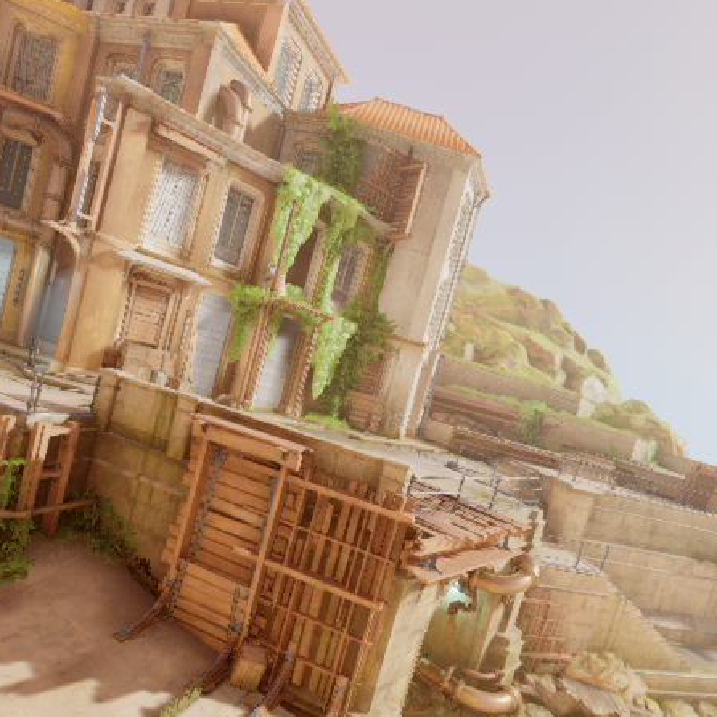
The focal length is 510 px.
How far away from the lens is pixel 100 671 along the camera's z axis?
9188mm

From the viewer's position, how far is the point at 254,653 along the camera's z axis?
10.1 meters

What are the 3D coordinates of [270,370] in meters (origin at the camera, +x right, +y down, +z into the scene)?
(-3.49, 0.58, 21.34)

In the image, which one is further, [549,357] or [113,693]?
[549,357]

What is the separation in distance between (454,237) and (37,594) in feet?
70.9

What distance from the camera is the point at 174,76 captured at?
839 inches

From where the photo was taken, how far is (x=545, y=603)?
16.1m

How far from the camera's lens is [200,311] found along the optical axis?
19.3 metres

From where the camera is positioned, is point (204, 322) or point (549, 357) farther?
point (549, 357)

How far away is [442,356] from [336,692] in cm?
1810

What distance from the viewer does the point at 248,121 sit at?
22799 mm

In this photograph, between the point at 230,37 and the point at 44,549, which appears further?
the point at 230,37

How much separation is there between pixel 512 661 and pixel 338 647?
7.96m

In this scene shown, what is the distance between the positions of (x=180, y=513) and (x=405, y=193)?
16871 millimetres

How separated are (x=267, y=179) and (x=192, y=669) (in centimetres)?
1604

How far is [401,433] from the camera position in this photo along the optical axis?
2308cm

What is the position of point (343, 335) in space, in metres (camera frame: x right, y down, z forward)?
(-0.58, -0.91, 22.53)

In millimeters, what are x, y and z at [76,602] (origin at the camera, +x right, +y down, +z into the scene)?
(-5851, 5113, 10699)

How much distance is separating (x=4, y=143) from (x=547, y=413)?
2755 cm

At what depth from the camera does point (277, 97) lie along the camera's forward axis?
76.8 ft

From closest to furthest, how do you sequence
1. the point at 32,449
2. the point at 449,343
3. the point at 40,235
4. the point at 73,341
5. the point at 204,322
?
the point at 32,449 < the point at 73,341 < the point at 204,322 < the point at 40,235 < the point at 449,343

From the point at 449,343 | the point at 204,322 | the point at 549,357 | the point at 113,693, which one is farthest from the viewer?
the point at 549,357

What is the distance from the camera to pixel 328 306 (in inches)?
892
